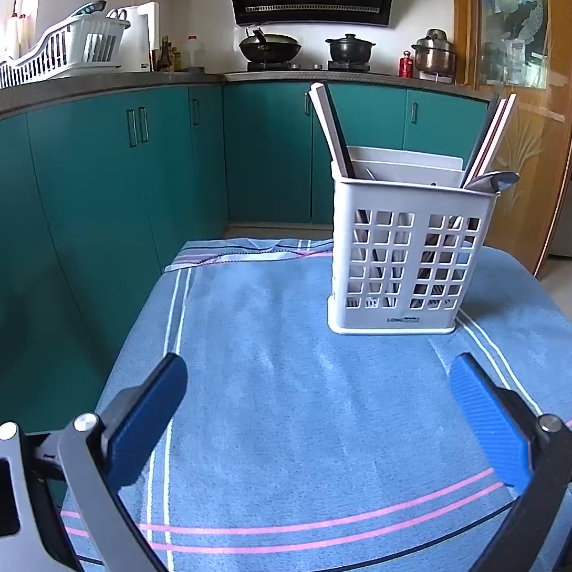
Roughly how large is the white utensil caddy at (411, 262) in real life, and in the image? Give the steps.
Actual span ≈ 17.9 cm
Opposite edges: (410, 333), (415, 152)
Span in the image = √((415 − 410)² + (333 − 152)²) = 181 px
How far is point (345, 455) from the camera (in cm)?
20.2
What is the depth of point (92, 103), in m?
0.496
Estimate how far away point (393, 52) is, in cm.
158.4
